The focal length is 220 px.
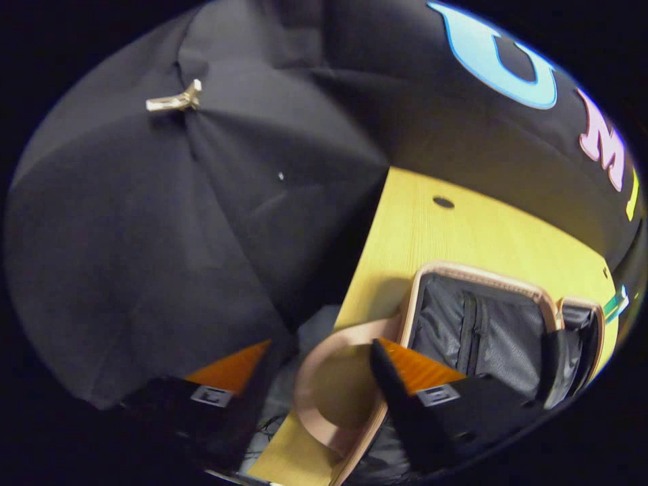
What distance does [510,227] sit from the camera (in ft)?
1.315

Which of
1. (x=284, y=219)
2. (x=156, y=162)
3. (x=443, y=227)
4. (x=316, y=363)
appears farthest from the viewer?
(x=284, y=219)

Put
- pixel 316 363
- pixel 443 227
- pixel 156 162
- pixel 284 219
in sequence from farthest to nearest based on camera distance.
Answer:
1. pixel 284 219
2. pixel 443 227
3. pixel 156 162
4. pixel 316 363

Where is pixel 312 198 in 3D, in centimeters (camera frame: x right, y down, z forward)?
(-2.8, -12.6, 53.1)

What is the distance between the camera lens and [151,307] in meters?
0.252

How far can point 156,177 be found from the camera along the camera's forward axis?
9.27 inches

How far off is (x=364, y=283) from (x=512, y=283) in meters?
0.198

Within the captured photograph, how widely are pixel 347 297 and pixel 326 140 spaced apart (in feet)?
1.273

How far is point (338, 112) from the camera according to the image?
16.27 inches

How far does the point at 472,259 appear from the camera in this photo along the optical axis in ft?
1.049

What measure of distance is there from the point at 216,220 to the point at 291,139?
0.239 meters

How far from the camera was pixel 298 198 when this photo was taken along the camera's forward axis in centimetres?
50.5

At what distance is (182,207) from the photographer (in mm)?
287

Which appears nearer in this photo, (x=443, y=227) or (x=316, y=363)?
(x=316, y=363)

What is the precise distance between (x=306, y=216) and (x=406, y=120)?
36.6cm

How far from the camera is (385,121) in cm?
42.8

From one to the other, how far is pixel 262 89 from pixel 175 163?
0.225 m

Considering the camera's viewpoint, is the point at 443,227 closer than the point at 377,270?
No

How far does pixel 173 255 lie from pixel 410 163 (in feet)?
1.952

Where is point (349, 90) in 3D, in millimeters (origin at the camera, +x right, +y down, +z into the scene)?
(53, -381, 363)

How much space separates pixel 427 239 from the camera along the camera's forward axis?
35.5 cm

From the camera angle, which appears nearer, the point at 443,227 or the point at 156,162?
the point at 156,162

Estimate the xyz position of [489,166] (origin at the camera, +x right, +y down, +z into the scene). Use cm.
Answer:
(41.2, -22.2, 39.5)
